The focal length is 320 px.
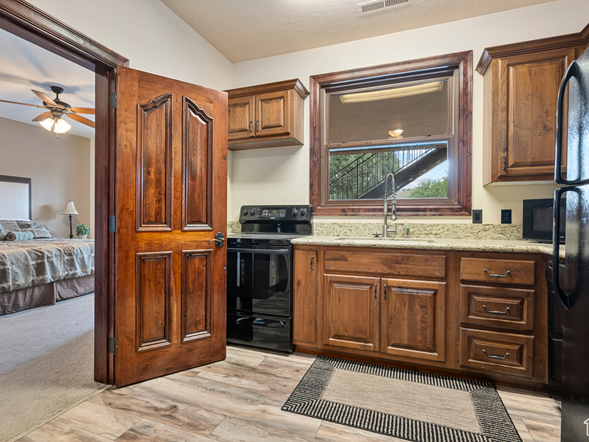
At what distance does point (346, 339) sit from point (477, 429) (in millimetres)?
935

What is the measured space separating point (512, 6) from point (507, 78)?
29.8 inches

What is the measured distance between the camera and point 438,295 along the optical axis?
222 centimetres

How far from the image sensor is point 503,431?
5.44ft

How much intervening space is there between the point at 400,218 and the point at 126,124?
7.53 feet

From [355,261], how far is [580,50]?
2.04 metres

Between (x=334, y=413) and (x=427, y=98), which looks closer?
(x=334, y=413)

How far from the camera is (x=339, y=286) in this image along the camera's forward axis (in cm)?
243

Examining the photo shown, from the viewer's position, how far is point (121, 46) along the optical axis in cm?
209

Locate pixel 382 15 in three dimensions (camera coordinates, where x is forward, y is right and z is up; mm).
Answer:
(2672, 721, 1699)

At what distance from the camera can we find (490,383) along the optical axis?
2.17 meters

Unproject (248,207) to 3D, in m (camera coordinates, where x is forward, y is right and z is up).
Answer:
(3.32, -0.49, 0.14)

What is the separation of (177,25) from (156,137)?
1218 mm

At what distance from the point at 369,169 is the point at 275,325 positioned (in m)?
1.68

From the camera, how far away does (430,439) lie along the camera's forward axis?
1.59 meters

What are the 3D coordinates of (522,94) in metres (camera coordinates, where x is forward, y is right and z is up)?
(2.30, 1.58, 0.88)

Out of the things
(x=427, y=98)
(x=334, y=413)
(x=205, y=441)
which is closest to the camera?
(x=205, y=441)

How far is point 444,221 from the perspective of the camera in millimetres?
2805

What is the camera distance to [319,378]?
218cm

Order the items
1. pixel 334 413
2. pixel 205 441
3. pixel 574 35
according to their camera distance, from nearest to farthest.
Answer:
1. pixel 205 441
2. pixel 334 413
3. pixel 574 35

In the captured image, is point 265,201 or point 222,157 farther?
point 265,201

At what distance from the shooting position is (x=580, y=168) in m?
1.05

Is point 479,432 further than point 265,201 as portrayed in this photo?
No
